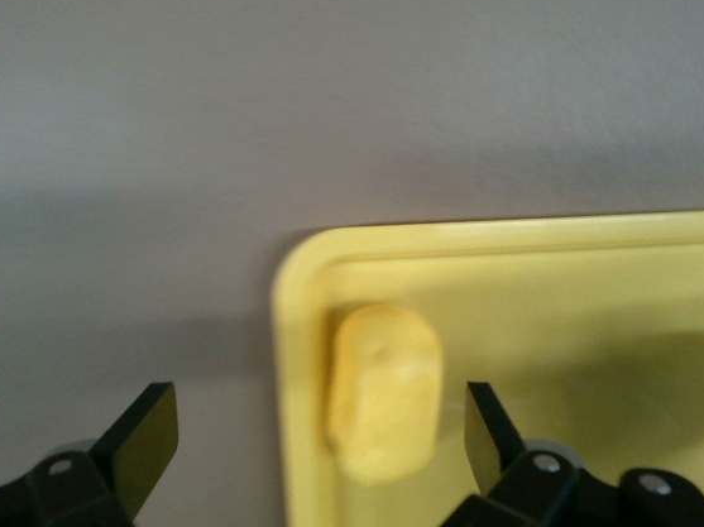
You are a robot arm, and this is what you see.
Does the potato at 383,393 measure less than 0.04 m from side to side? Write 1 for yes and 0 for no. 0
